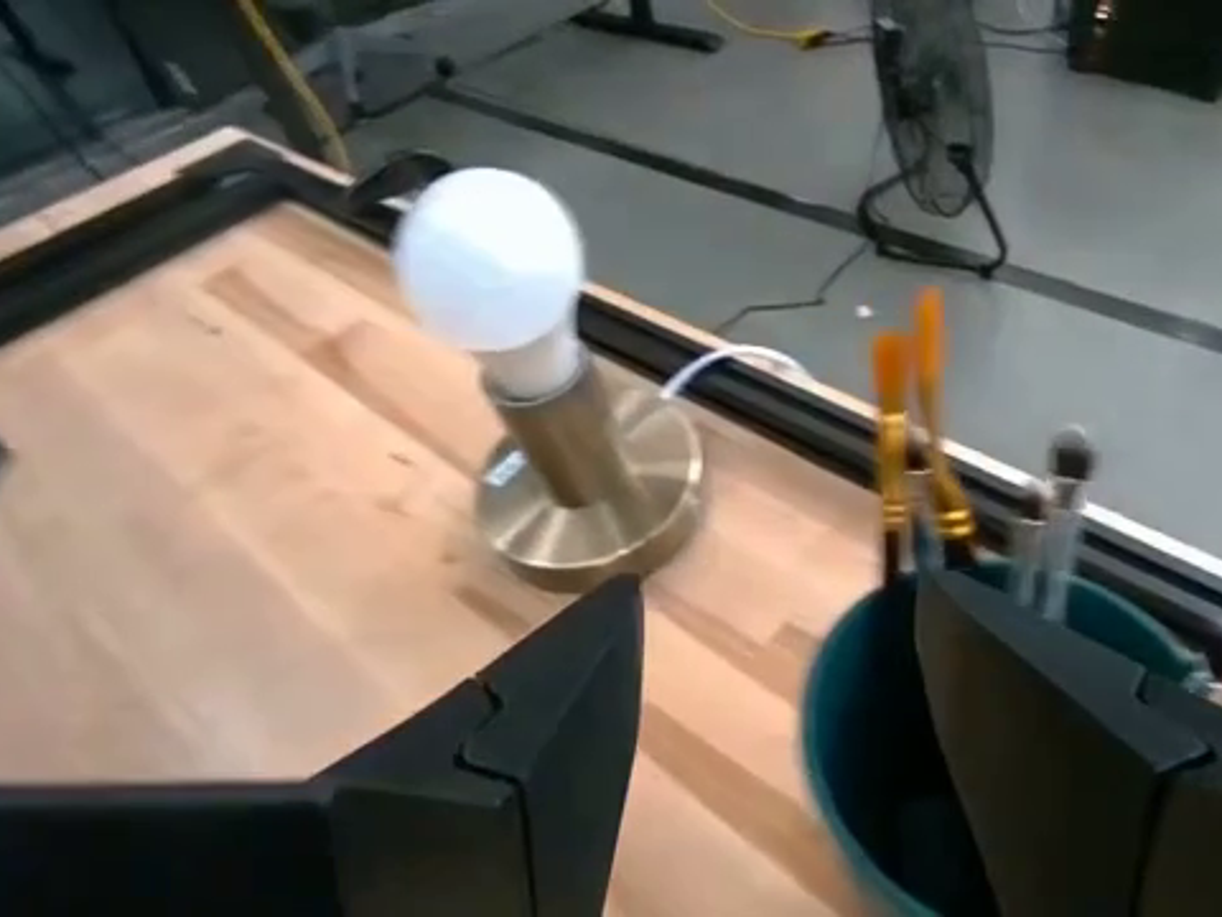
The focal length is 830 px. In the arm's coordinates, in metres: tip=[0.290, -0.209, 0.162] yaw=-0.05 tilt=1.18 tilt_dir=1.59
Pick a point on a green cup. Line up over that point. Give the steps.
Green cup: pixel (849, 732)
Going straight down, the gripper lands at: (833, 813)
Gap right in the picture ≈ 0.005 m
Gap up in the picture ≈ 0.024 m
Picture right, in the arm's axes = (cos(yaw), sin(yaw)) = (cos(-0.05), sin(-0.05)) = (0.999, -0.050)
Picture up, in the arm's axes = (-sin(yaw), cos(yaw)) = (0.050, 0.999)
Move = gap right × picture right + gap up × picture up = 0.005 × (0.999, -0.050) + 0.024 × (0.050, 0.999) = (0.006, 0.024) m
Goal = tip + move = (0.290, -0.209) + (0.006, 0.024) = (0.296, -0.185) m
Length of the move = √(0.006² + 0.024²) = 0.025 m
Lined up to begin with (within 0.02 m)? 0.025 ≥ 0.02, so no
